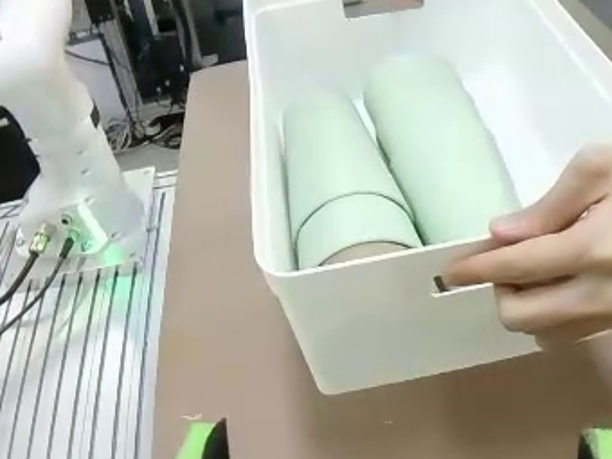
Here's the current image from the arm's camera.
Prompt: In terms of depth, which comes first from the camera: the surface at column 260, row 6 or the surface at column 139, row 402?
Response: The surface at column 260, row 6

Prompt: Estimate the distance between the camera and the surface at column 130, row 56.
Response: About 248.3 cm

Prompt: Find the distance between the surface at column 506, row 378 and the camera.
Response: About 55.6 cm

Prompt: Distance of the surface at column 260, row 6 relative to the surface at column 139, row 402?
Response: About 49.6 cm

